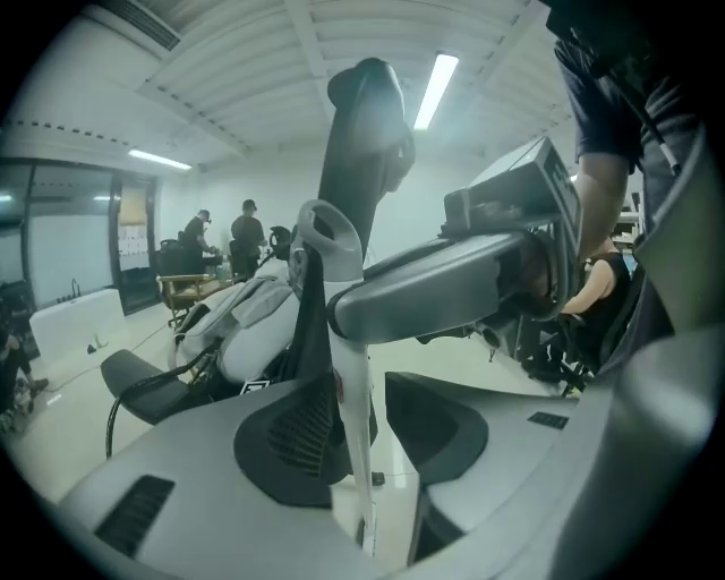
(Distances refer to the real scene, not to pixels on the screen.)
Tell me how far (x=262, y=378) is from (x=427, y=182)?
3.142 metres

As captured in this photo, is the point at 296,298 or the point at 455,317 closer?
the point at 455,317

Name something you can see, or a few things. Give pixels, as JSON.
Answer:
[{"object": "thin white handle", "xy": [346, 374]}]

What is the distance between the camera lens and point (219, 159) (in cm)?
240.0

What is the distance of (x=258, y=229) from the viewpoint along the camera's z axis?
2.160 metres

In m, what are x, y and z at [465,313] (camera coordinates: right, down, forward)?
(0.058, 0.015, 0.082)

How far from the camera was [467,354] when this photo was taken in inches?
54.92

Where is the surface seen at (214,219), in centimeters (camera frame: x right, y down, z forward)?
(-284.5, -131.0, 270.8)

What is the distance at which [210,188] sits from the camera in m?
2.594

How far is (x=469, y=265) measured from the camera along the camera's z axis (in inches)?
3.07

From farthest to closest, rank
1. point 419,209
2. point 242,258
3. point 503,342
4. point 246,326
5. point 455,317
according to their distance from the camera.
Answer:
point 419,209 → point 242,258 → point 246,326 → point 503,342 → point 455,317

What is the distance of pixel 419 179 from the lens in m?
2.442

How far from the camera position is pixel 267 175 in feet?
8.344

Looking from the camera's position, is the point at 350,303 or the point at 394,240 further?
the point at 394,240

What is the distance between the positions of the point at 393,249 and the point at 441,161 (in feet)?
5.783

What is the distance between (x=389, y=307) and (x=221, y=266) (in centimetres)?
159.5

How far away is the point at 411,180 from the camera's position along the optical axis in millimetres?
2457
